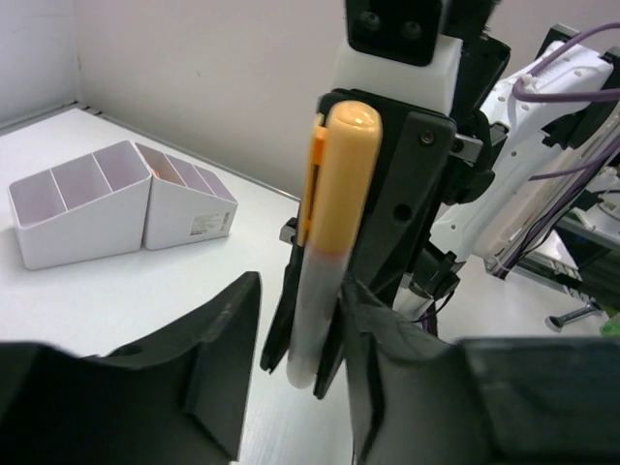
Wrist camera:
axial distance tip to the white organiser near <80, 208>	0.231 metres
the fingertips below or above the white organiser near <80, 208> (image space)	below
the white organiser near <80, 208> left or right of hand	left
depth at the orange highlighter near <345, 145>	0.096 metres
